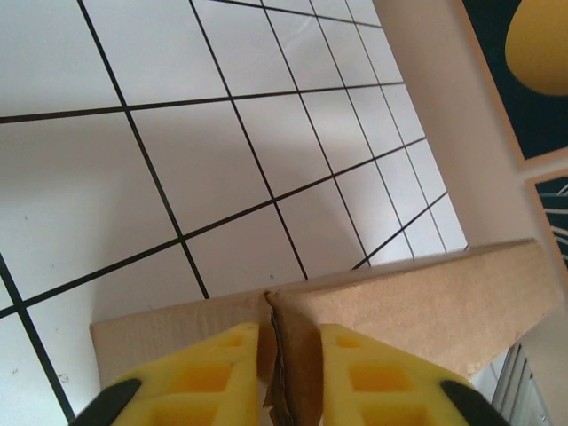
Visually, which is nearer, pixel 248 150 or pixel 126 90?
pixel 126 90

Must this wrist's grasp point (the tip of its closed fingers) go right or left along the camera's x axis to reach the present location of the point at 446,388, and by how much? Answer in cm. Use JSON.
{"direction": "right", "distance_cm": 2.8}

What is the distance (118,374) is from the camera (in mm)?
173

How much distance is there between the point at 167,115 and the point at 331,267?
205 millimetres

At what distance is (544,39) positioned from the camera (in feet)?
1.684

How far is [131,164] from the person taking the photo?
24.0 centimetres

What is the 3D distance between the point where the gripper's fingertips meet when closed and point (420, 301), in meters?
0.060

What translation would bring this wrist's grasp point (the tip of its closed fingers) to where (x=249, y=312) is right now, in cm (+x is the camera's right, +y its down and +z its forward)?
(-1.0, -0.7, 0.2)

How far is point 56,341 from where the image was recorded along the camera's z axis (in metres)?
0.187

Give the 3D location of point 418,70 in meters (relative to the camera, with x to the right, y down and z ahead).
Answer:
(0.244, -0.258, 0.624)

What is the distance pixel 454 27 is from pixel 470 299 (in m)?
0.579

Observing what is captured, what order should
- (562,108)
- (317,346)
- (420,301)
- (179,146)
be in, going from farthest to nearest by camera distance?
1. (562,108)
2. (179,146)
3. (420,301)
4. (317,346)

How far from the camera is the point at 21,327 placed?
179 mm

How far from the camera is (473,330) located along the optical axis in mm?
155

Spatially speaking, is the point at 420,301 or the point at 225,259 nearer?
the point at 420,301

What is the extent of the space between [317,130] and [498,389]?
0.499m

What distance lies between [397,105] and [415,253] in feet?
0.783

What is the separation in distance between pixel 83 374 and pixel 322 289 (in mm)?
168

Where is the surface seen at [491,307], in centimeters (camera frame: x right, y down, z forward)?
(10.5, 4.6, 17.5)

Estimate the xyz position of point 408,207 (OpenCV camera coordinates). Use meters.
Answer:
(0.177, -0.011, 0.491)

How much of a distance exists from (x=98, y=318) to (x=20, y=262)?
5.1cm

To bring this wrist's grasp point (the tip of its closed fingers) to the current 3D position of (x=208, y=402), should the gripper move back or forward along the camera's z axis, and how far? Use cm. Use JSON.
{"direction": "back", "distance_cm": 3.5}

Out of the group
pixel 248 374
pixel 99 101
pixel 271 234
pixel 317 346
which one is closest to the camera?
pixel 248 374

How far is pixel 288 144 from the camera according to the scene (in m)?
0.354

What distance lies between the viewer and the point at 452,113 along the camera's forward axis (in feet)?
2.001

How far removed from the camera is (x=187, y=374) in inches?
2.76
